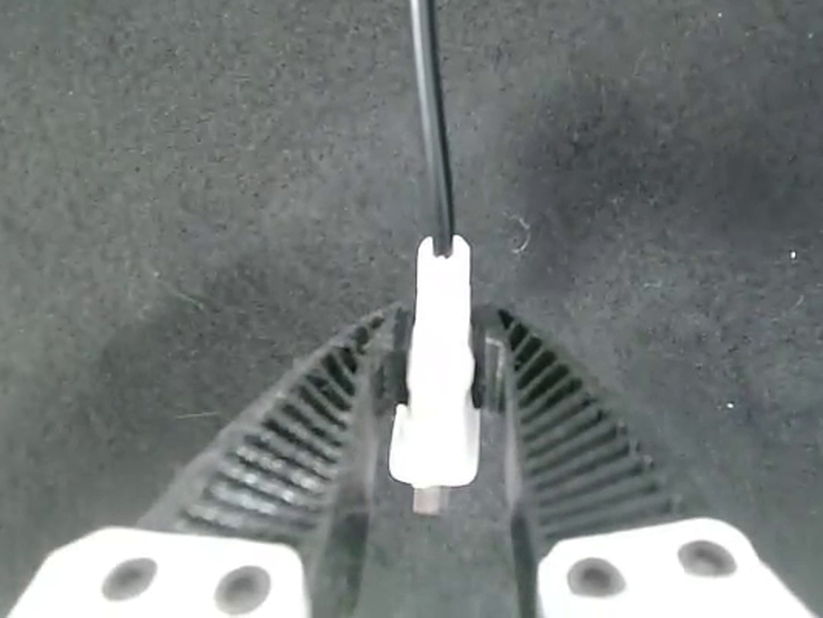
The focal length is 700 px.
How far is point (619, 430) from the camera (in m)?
0.10
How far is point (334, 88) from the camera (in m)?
0.18
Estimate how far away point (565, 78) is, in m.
0.16
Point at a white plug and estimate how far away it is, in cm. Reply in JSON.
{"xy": [436, 428], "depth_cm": 12.0}
